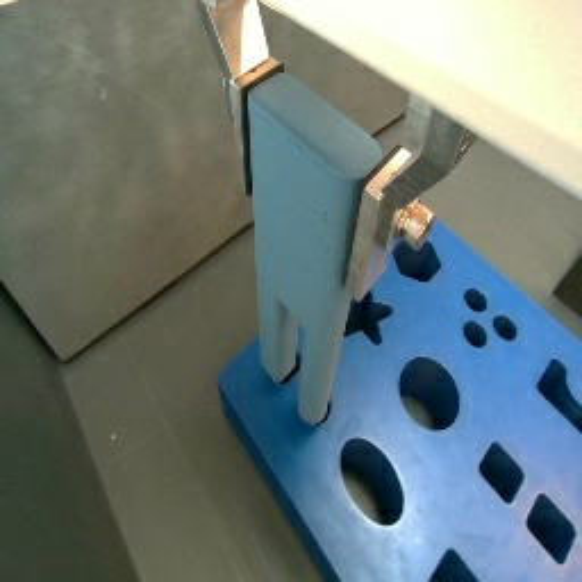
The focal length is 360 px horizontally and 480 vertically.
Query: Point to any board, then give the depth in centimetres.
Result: (x=433, y=433), 23.6 centimetres
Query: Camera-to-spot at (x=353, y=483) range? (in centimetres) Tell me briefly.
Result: About 26.5 centimetres.
